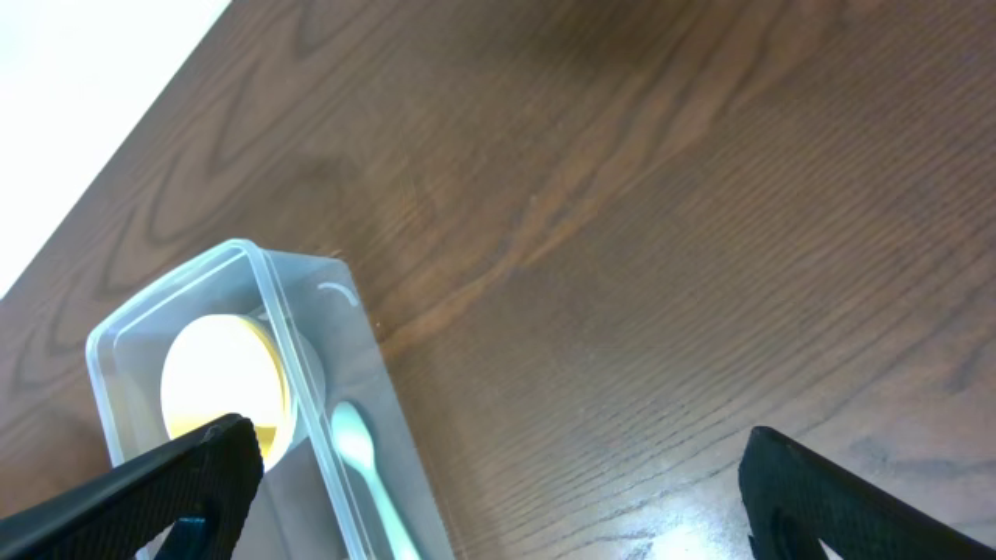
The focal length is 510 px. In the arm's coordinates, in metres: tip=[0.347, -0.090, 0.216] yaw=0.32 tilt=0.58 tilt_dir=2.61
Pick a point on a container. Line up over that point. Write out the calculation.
Container: at (313, 520)
Where the gripper would land: (645, 336)
Offset right in the image ~ -0.257 m
Offset up in the image ~ -0.163 m
Image right, in the arm's axes = (cos(yaw), sin(yaw)) = (cos(0.32), sin(0.32)) = (0.949, 0.315)
Image up, in the arm's axes = (-sin(yaw), cos(yaw)) = (-0.315, 0.949)
Move = offset right * image right + offset up * image up = -0.257 * (0.949, 0.315) + (-0.163) * (-0.315, 0.949) = (-0.193, -0.236) m
New position = tip + move = (0.347, -0.090) + (-0.193, -0.236) = (0.154, -0.326) m
Length of the move = sqrt((-0.193)**2 + (-0.236)**2) = 0.305 m
Lined up already (within 0.02 m)? 0.305 >= 0.02, so no
